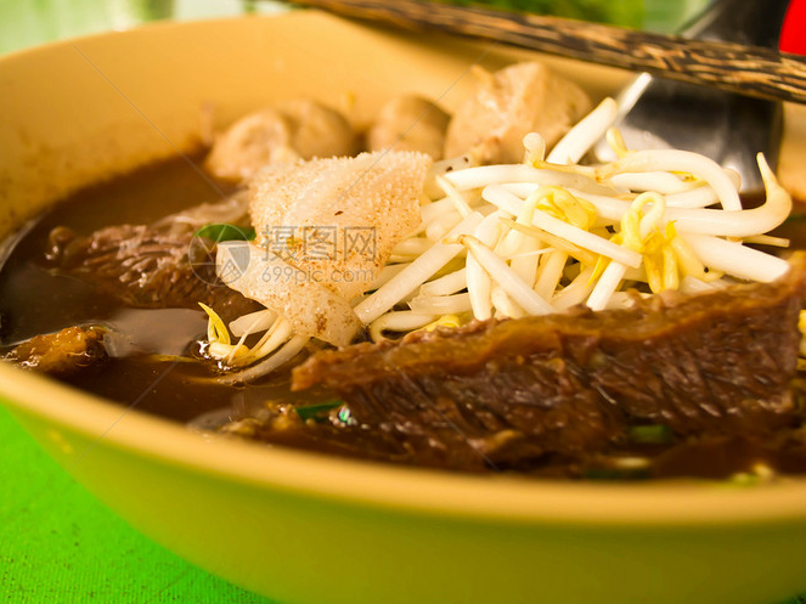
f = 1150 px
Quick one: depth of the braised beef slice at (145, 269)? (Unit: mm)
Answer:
211mm
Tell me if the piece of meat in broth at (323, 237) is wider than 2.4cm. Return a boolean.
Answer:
True
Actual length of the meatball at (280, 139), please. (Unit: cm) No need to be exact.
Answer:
3cm
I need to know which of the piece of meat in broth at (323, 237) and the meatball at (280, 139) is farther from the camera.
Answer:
The meatball
